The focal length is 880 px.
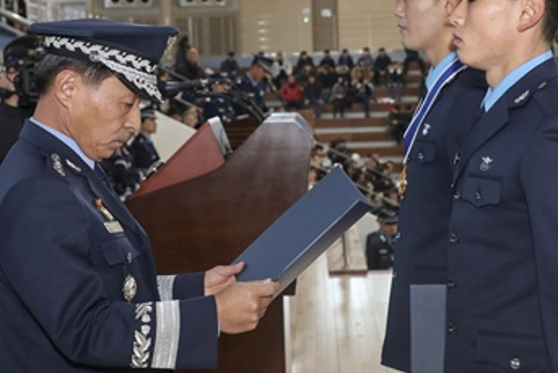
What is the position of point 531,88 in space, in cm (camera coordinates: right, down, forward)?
(46, -18, 160)

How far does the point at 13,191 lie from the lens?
1473 millimetres

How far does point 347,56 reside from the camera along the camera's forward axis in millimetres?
20612

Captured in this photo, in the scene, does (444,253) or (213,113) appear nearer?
(444,253)

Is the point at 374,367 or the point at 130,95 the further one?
the point at 374,367

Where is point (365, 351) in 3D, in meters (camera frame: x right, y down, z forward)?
(0.48, 0.91, 4.89)

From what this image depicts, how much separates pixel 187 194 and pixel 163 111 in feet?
27.9

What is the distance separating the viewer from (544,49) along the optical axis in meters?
1.65

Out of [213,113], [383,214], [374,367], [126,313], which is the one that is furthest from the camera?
[383,214]

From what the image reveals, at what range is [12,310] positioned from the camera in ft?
5.03

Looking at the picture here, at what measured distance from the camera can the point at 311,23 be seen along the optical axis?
24836mm

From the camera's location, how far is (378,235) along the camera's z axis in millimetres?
8349

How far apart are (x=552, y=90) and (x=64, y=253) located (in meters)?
0.90

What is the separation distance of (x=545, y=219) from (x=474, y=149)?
0.90 feet

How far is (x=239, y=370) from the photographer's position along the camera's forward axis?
101 inches

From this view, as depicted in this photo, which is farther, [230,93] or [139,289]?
[230,93]

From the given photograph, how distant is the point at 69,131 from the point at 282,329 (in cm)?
121

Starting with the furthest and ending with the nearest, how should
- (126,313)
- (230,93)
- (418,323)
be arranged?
1. (230,93)
2. (418,323)
3. (126,313)

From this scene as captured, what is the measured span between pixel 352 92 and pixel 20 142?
17.9m

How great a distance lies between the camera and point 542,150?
58.3 inches

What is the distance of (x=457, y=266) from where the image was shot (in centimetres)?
168

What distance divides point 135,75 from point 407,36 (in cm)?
94

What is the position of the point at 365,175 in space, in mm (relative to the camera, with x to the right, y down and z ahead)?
(1221, -162, 12408)
